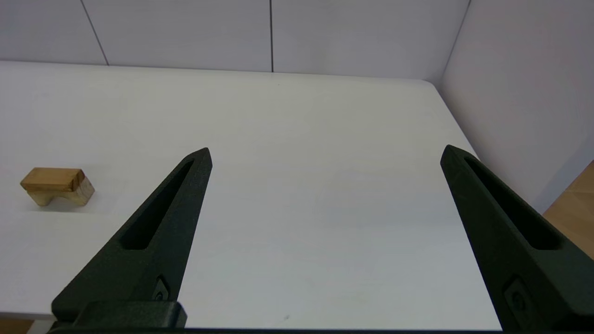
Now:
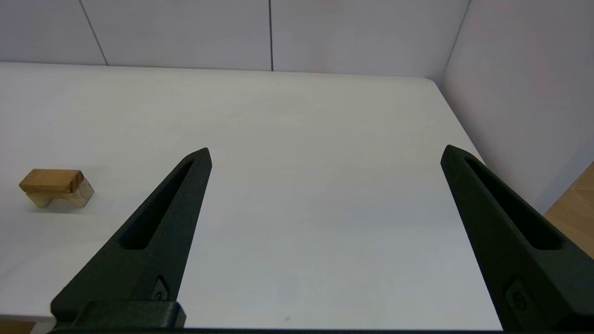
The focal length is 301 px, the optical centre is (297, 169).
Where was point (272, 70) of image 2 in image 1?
[272, 71]
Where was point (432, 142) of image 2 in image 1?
[430, 143]
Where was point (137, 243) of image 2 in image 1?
on the gripper
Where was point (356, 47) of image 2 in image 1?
[356, 48]
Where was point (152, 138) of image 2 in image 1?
[152, 137]
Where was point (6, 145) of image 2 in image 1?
[6, 144]
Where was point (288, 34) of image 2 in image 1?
[289, 35]
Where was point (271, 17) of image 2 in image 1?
[271, 18]
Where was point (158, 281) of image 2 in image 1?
on the gripper
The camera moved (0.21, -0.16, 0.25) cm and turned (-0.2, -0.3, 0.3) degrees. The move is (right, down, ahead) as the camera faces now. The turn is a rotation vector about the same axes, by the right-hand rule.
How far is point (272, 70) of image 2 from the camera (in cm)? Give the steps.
Same point in image 1: (272, 71)
Lens distortion: small
Corrected for the turn = (272, 71) rotated by (0.2, 0.3, -0.3) degrees = (273, 70)
Shift in x = 273 - 272 = 1 px, too small to triangulate
Depth by eye ≈ 70.5 cm
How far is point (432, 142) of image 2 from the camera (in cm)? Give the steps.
Same point in image 1: (430, 143)
Lens distortion: small
Corrected for the turn = (430, 143) rotated by (0.2, 0.3, -0.3) degrees = (432, 141)
Shift in y = 141 - 142 = -1 px, too small to triangulate
Depth by eye ≈ 51.4 cm
